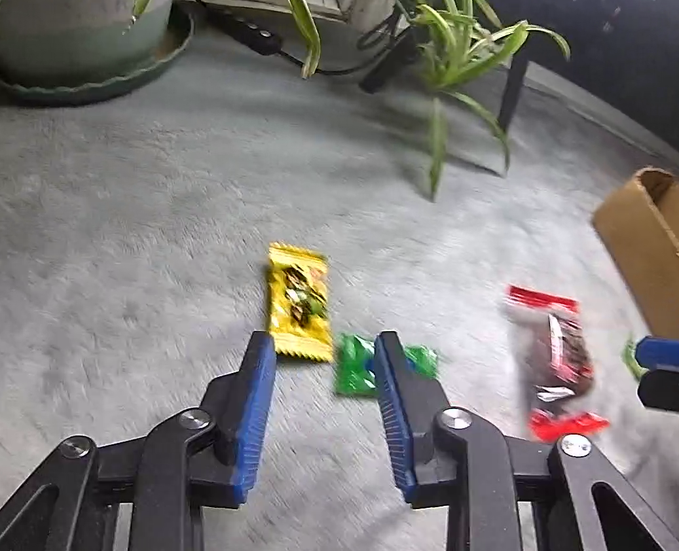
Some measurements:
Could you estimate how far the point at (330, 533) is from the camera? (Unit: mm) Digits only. 129
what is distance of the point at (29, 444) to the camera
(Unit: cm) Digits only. 10.4
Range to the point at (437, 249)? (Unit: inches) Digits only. 8.6
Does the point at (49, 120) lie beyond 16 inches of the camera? No.
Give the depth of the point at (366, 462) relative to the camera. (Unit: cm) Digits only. 14.8
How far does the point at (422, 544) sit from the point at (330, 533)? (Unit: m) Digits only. 0.040
